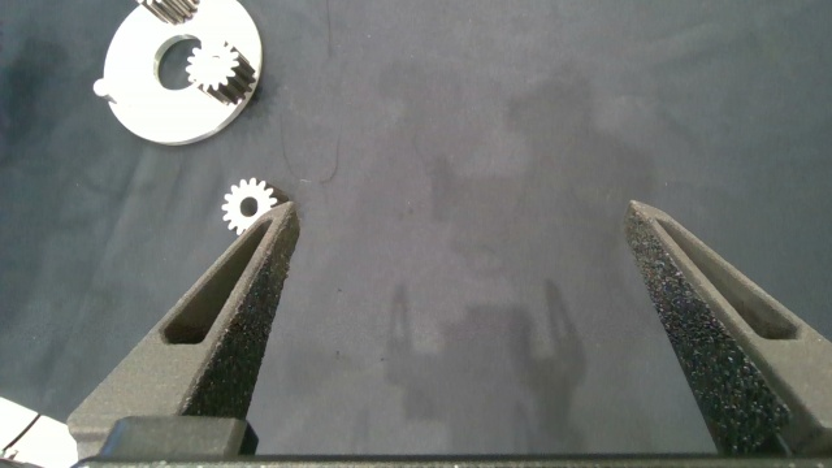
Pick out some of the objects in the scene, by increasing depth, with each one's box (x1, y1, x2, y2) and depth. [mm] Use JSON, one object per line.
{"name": "small white gear", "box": [221, 178, 278, 235], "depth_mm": 306}
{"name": "small white gear", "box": [186, 40, 256, 105], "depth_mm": 313}
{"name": "white plastic part", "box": [94, 0, 263, 146], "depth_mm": 352}

